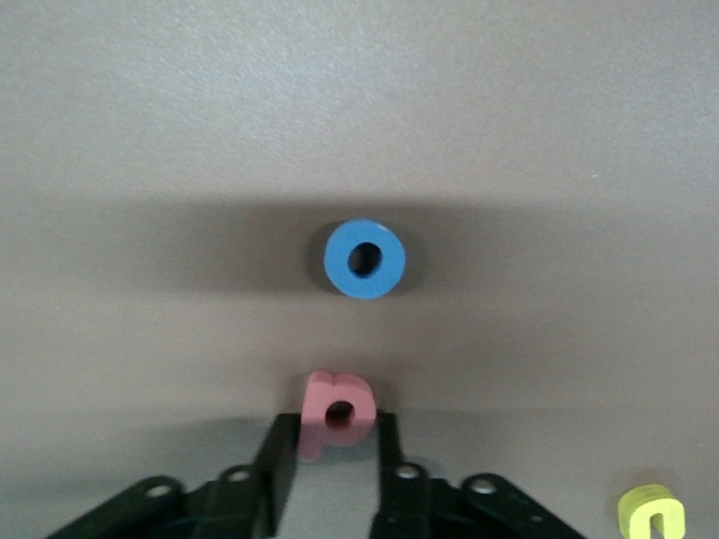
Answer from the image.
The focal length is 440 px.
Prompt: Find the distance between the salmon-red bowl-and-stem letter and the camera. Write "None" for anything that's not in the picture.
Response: approximately 158 mm

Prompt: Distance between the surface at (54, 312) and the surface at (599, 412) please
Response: approximately 198 mm

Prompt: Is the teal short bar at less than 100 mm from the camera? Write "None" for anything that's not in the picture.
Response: None

